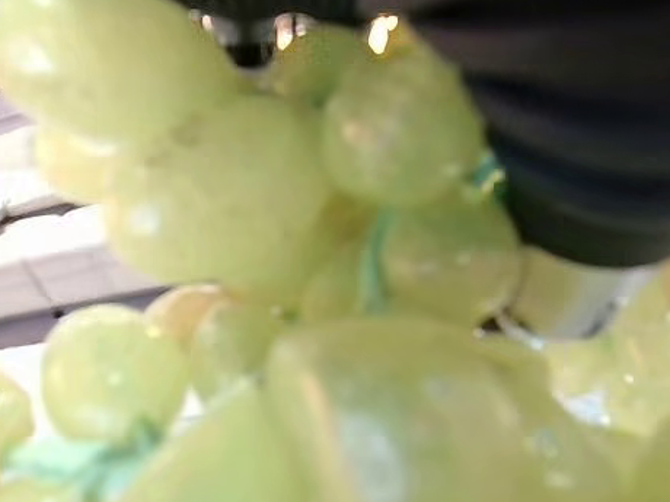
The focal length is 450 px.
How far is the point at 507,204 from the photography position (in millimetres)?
64

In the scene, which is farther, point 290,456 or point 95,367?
point 95,367

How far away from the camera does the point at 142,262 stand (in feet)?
0.206

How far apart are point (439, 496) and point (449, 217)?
3.8cm

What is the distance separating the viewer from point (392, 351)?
0.066 meters

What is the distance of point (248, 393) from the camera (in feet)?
0.246

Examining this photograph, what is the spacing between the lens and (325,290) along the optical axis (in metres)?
0.068

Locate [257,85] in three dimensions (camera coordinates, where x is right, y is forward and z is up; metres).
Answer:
(-0.012, 0.066, 0.025)

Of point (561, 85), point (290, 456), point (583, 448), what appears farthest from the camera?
point (583, 448)

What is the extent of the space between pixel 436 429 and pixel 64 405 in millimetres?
86

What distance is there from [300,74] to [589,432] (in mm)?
88

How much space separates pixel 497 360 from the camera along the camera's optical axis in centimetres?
7.4

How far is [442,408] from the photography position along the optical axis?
2.54 inches

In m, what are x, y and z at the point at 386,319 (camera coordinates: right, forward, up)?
(0.008, 0.068, -0.010)

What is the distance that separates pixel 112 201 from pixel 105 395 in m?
0.060

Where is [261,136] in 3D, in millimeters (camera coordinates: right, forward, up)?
(-10, 59, 15)

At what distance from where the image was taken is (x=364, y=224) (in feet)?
0.218

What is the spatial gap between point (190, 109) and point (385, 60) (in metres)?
0.027

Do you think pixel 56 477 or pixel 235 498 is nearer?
pixel 235 498

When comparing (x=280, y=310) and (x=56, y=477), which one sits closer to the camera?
(x=280, y=310)

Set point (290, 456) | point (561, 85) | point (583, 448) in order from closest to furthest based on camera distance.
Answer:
point (561, 85) → point (290, 456) → point (583, 448)

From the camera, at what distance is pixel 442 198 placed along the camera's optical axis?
0.063 meters
